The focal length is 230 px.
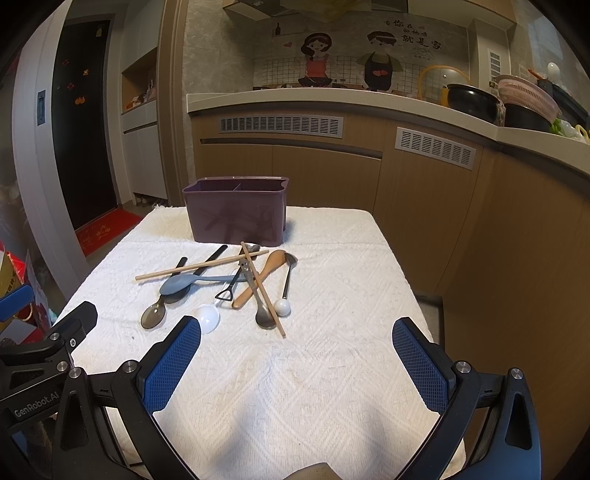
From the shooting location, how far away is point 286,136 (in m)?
0.827

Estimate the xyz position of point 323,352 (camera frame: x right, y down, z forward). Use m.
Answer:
(0.032, 0.116, 0.240)

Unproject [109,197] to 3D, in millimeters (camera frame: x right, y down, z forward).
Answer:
(-1966, -559, 1750)

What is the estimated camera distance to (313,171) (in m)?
0.860

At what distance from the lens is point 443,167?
62.8cm

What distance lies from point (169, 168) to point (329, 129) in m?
0.854

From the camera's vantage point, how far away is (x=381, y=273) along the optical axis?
36.1 centimetres

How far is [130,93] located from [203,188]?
2.194 metres

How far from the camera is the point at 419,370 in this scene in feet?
0.244

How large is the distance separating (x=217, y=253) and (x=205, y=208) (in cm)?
8.3

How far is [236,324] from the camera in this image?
270 millimetres

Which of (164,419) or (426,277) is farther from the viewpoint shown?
(426,277)

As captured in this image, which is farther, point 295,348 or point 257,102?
point 257,102

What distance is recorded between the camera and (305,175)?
886mm

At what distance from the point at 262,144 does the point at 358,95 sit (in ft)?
1.496

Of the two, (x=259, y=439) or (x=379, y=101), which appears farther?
(x=379, y=101)

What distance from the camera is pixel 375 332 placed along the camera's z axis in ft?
0.862
